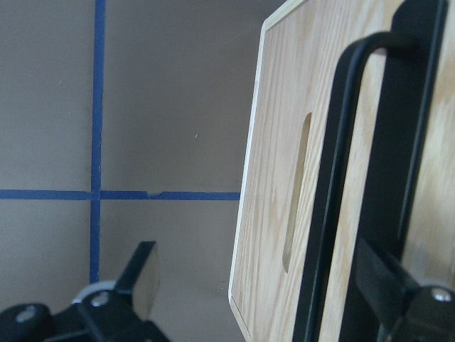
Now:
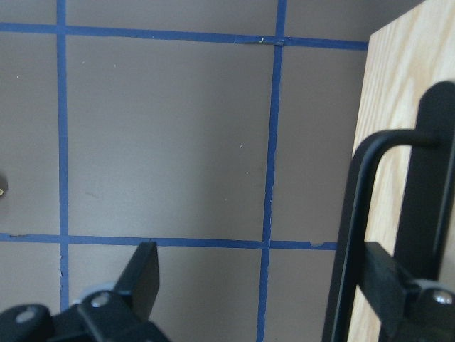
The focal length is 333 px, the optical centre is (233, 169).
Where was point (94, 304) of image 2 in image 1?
on the gripper
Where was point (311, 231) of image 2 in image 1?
[148, 180]
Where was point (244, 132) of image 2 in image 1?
[63, 65]
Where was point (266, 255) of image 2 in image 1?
[96, 207]
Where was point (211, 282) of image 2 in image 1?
[30, 240]
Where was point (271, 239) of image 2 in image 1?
[101, 189]
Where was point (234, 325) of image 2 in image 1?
[61, 288]
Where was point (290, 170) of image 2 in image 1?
[120, 112]
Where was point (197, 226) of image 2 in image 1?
[9, 174]
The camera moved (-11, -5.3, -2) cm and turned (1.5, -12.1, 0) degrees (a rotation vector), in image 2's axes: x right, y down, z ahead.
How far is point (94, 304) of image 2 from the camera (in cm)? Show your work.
In image 1: it moves with the camera, so can't triangulate
Depth by eye ~ 9.6 cm
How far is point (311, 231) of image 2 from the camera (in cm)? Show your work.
In image 1: (148, 180)
Lens distortion: small
Corrected for the turn = (148, 180) rotated by (-1.5, 12.1, 0) degrees = (220, 188)
Parallax in x = 220 - 311 = -91 px
Pixels from centre = 220 - 233 = -13 px
Depth = (focal length * move right - pixels from centre * move ahead) / parallax = (333 * (-11) - (-13) * (-2)) / (-91) = (-3663 - 26) / (-91) = -3689 / (-91) = 40.5 cm
